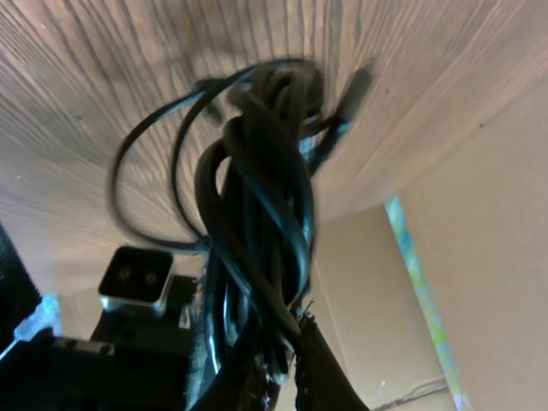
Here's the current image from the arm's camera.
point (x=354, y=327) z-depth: 34 inches
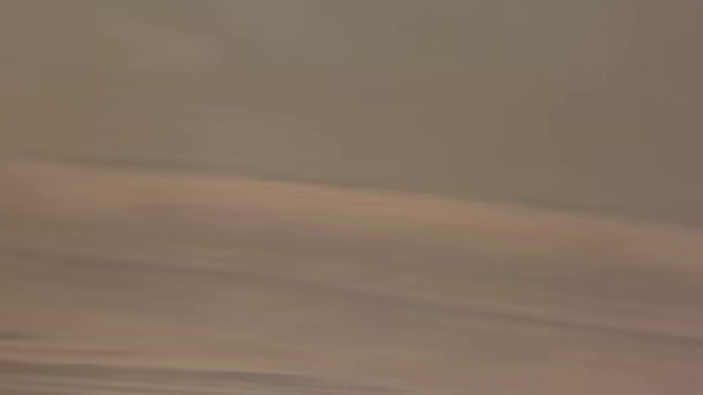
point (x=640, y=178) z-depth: 25 inches
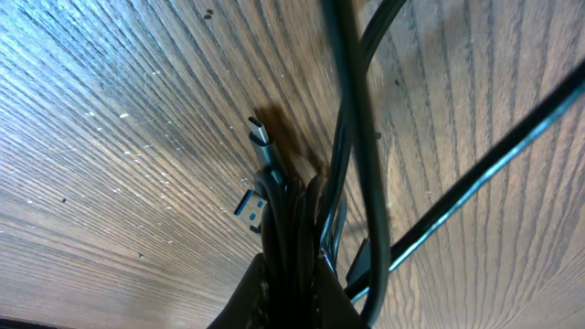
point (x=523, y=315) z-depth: 16 inches
